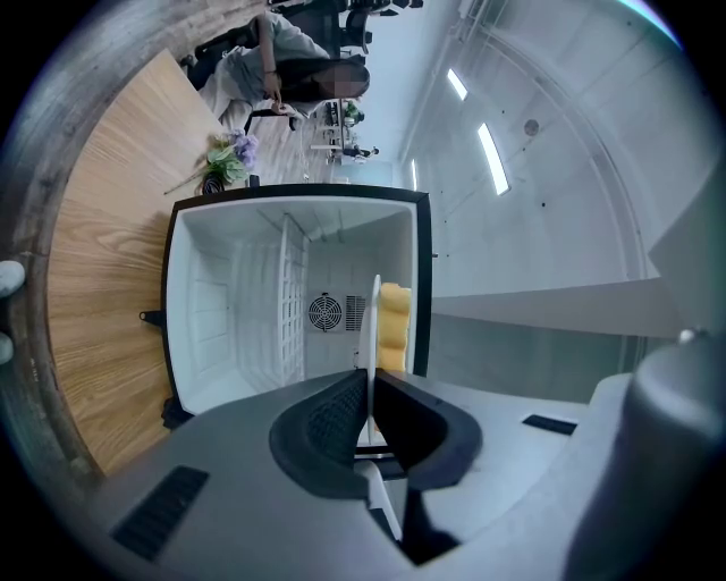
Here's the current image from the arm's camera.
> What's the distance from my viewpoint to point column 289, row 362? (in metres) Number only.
0.282
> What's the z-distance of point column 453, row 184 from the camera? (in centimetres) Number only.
356.3
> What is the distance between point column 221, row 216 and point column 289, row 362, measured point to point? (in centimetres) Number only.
28.4
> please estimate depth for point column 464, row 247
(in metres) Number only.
3.411
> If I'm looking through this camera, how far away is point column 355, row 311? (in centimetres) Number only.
41.5
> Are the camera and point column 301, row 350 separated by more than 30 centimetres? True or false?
True.
